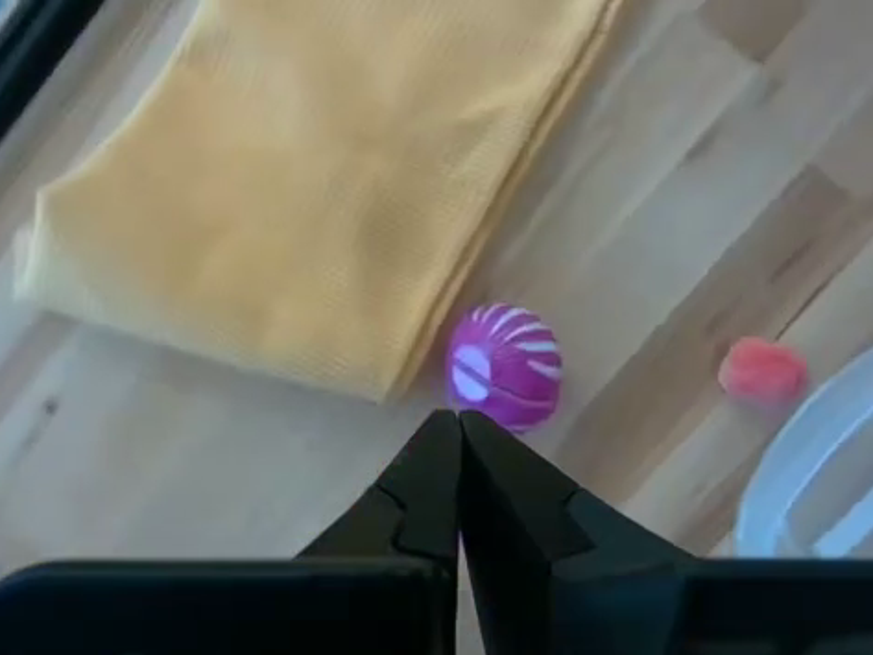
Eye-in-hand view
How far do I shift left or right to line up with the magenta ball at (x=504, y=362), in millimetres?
right: 27 millimetres
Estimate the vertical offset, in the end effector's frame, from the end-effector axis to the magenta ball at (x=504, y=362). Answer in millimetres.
down: 37 millimetres
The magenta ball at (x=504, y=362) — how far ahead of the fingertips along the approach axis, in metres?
0.130 metres
